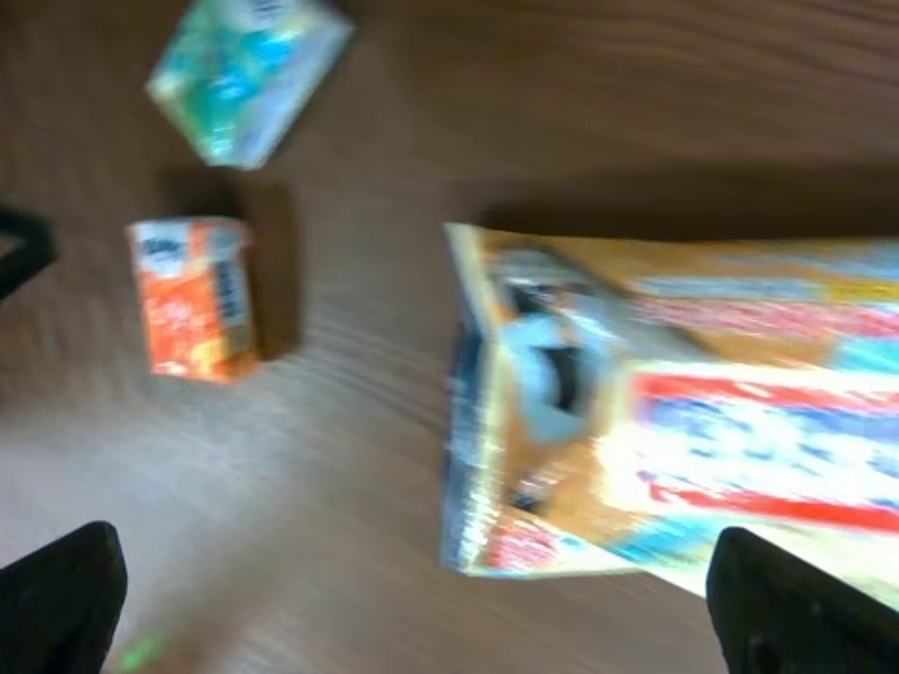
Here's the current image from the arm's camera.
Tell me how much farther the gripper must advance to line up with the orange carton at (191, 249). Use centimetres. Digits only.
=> 18.3
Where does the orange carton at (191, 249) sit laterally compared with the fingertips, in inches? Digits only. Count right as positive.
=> -3.9
